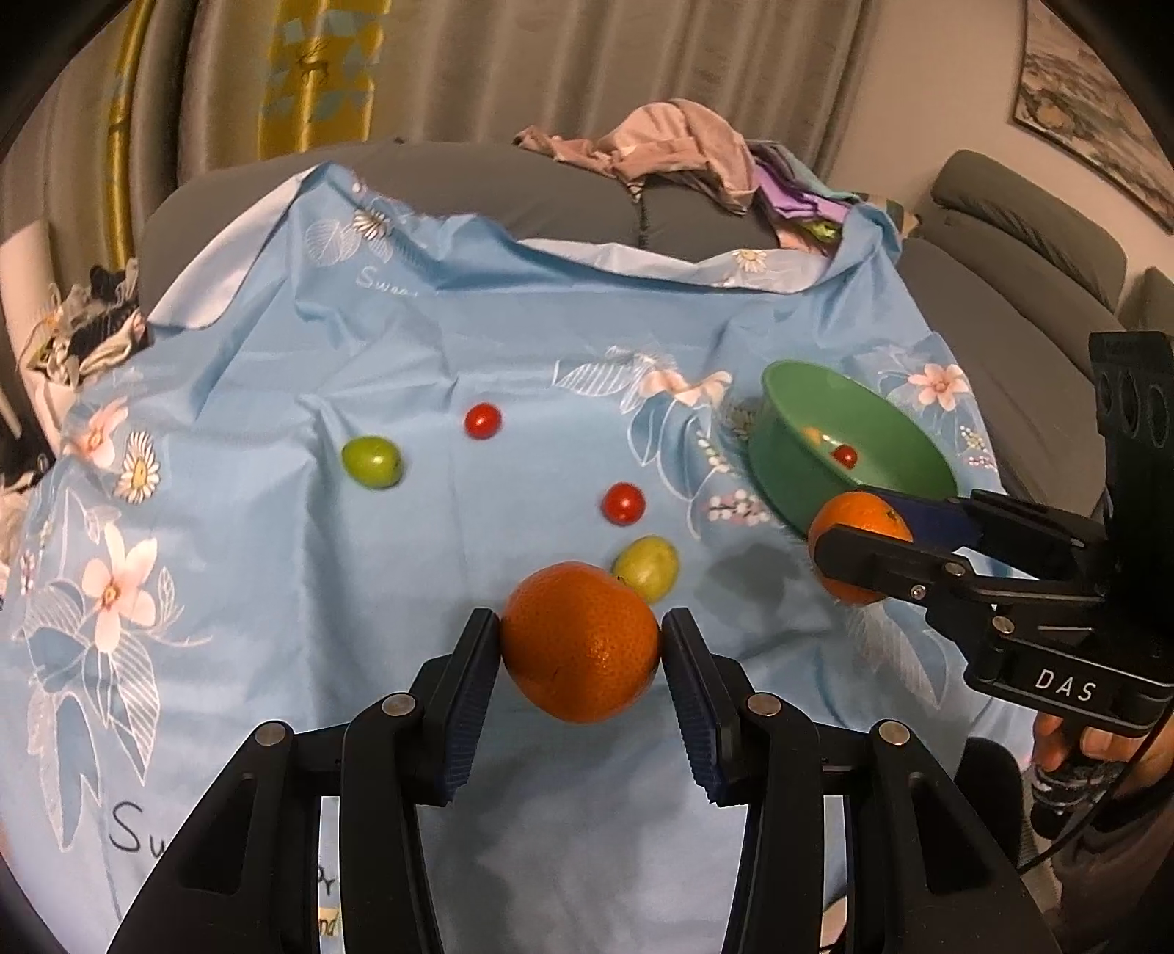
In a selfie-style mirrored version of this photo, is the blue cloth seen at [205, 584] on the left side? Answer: no
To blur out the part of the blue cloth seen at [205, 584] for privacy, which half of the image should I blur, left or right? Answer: left
